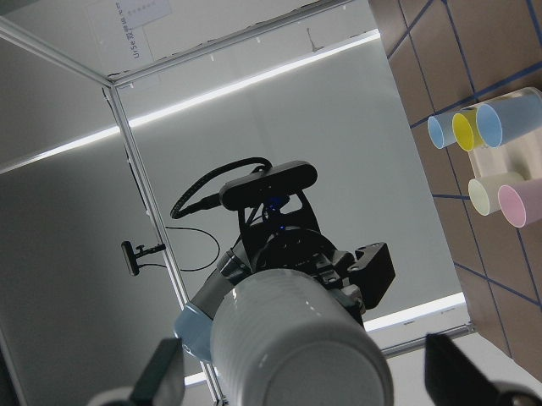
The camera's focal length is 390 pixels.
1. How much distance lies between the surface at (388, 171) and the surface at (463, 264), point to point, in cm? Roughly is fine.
127 centimetres
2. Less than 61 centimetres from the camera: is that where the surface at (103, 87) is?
nope
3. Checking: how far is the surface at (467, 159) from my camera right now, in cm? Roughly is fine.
96 centimetres
